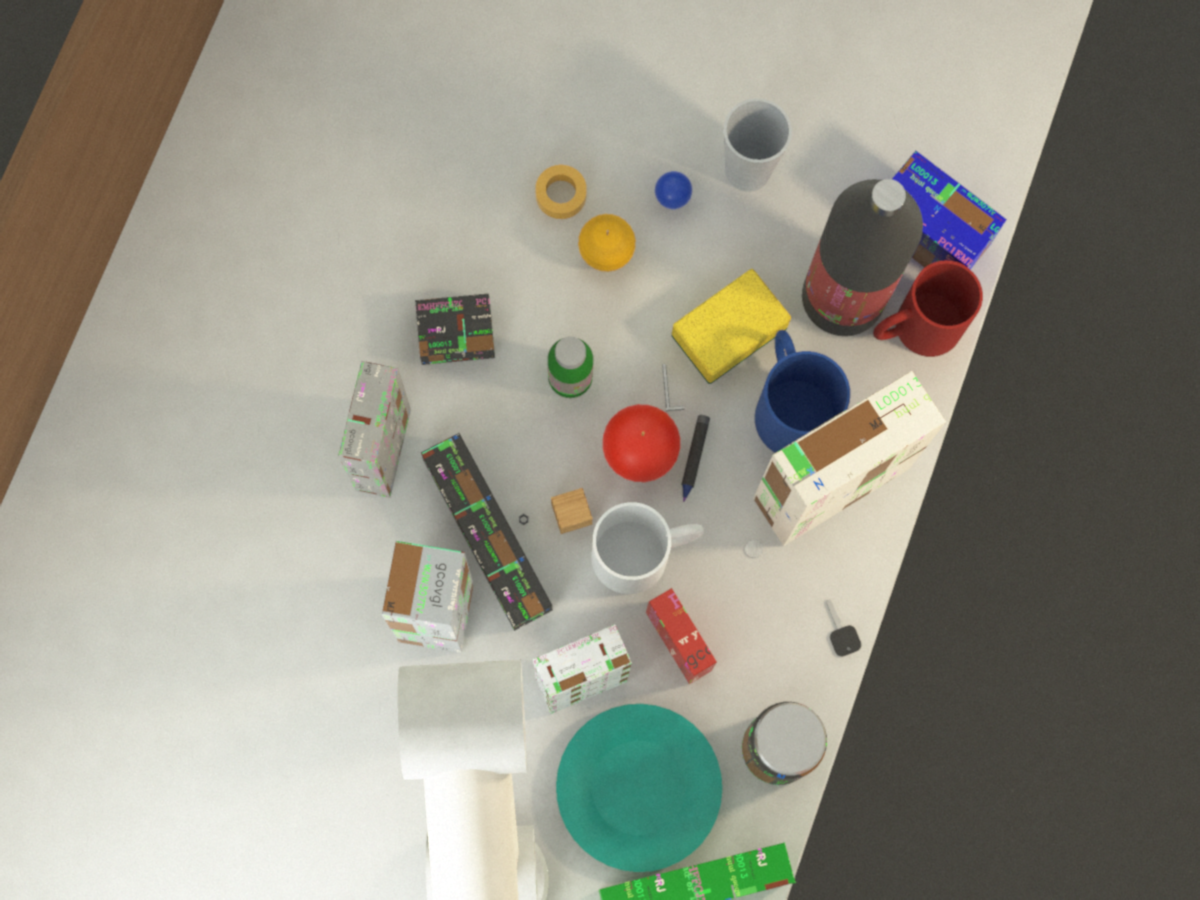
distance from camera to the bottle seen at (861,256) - 1.91 metres.
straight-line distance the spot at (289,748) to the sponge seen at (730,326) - 0.61 metres.
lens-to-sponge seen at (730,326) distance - 2.11 metres.
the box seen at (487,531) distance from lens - 2.06 metres.
